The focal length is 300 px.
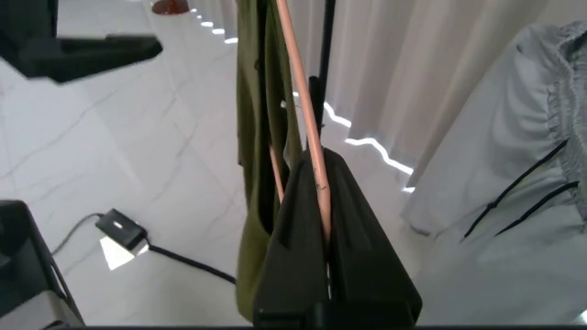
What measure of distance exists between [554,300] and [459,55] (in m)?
0.98

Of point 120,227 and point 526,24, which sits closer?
point 526,24

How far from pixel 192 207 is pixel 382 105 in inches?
40.83

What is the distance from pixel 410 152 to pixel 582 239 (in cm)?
123.0

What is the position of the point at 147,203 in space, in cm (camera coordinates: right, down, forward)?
(-66.6, 16.7, 135.9)

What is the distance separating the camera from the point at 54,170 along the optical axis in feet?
4.89

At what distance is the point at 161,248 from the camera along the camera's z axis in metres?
1.21

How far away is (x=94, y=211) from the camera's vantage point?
52.39 inches

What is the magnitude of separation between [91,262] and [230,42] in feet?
5.85

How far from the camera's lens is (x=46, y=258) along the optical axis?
1.434 feet

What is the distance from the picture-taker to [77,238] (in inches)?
49.01

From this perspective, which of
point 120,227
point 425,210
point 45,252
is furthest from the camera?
point 120,227

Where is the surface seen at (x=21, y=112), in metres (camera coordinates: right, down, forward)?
(-1.666, -0.338, 1.799)

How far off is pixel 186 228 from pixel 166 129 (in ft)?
2.24

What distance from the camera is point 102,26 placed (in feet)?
8.28

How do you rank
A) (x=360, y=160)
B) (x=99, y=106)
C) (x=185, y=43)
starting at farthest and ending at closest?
1. (x=185, y=43)
2. (x=99, y=106)
3. (x=360, y=160)

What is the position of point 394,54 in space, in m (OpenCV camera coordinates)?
(0.446, -0.487, 1.273)

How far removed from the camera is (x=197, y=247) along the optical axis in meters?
1.22

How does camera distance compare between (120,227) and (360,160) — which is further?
(360,160)

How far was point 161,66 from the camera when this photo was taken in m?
2.10

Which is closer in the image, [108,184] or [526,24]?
[526,24]

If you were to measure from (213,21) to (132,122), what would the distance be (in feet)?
3.87

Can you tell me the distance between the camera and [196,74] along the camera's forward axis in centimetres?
202.5
